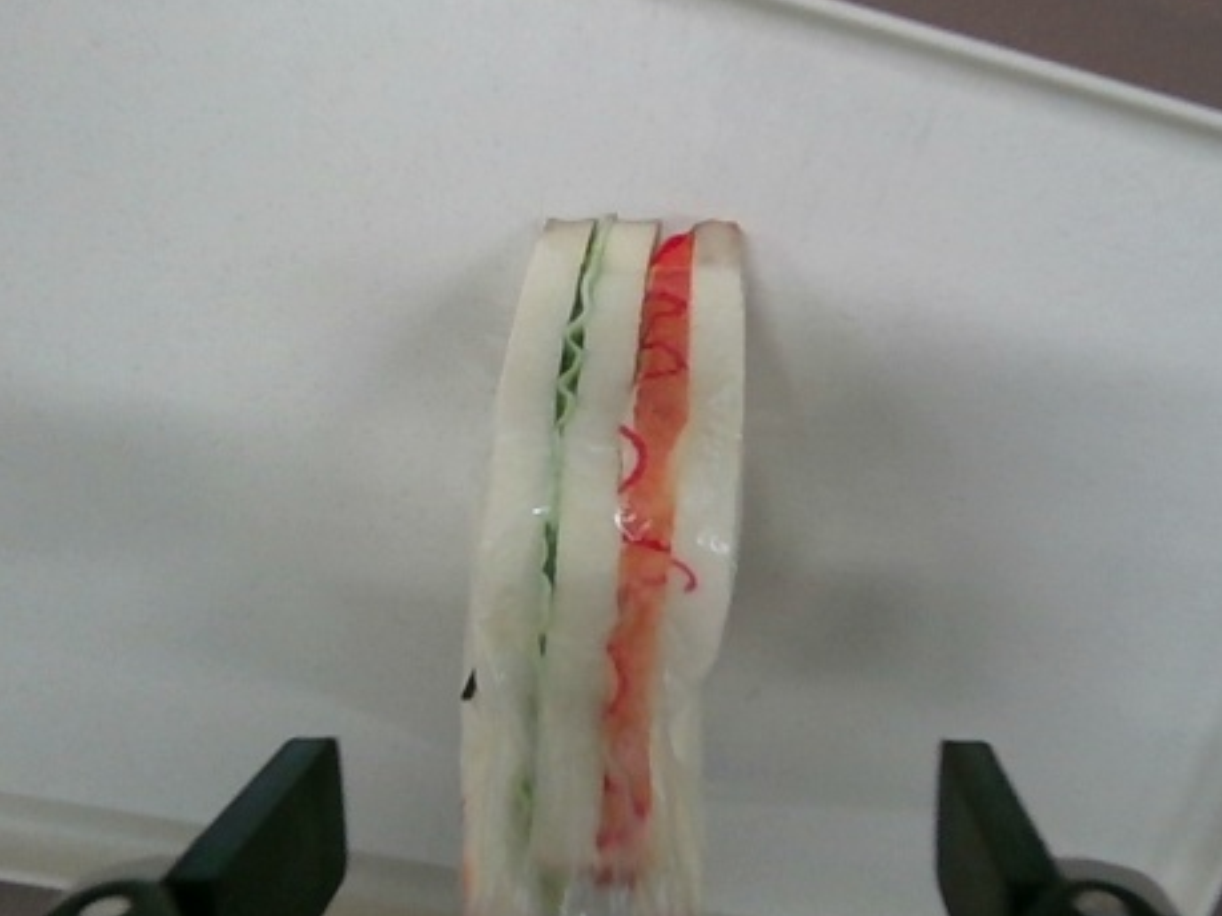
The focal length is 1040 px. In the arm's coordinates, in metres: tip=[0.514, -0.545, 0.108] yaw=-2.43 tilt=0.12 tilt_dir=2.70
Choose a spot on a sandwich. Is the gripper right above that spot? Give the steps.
Sandwich: at (616, 603)
Spot straight below the gripper: (651, 675)
Error right in the image ~ -0.007 m
Error up in the image ~ 0.012 m
Image right, in the arm's axes = (cos(yaw), sin(yaw)) = (cos(-2.43), sin(-2.43)) = (-0.757, -0.653)
Image up, in the arm's axes = (-sin(yaw), cos(yaw)) = (0.653, -0.757)
Move = error right * image right + error up * image up = -0.007 * (-0.757, -0.653) + 0.012 * (0.653, -0.757) = (0.013, -0.005) m
Target = tip + move = (0.514, -0.545) + (0.013, -0.005) = (0.527, -0.550) m
Length of the move = sqrt(0.013**2 + (-0.005)**2) = 0.014 m
Lined up (within 0.02 m)? 0.014 < 0.02, so yes
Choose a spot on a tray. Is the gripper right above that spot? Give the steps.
Tray: at (1066, 387)
Spot straight below the gripper: (651, 675)
Error right in the image ~ 0.102 m
Error up in the image ~ 0.033 m
Image right, in the arm's axes = (cos(yaw), sin(yaw)) = (cos(-2.43), sin(-2.43)) = (-0.757, -0.653)
Image up, in the arm's axes = (-sin(yaw), cos(yaw)) = (0.653, -0.757)
Move = error right * image right + error up * image up = 0.102 * (-0.757, -0.653) + 0.033 * (0.653, -0.757) = (-0.056, -0.092) m
Target = tip + move = (0.514, -0.545) + (-0.056, -0.092) = (0.458, -0.637) m
Length of the move = sqrt((-0.056)**2 + (-0.092)**2) = 0.108 m
Lined up (within 0.02 m)? 0.108 >= 0.02, so no
